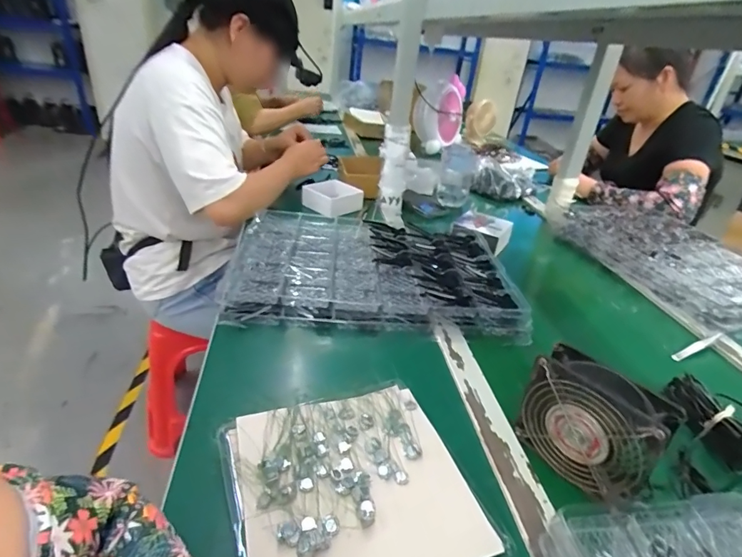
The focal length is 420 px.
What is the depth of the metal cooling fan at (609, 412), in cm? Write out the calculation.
Endpoints: (526, 389), (656, 462)
Physical size ~ 14.2 cm
Size in pixels = sqrt((656 - 526)**2 + (462 - 389)**2) = 149 px
Depth = focal length * physical size / size in pixels = 420 * 14.2 / 149 = 40.0 cm
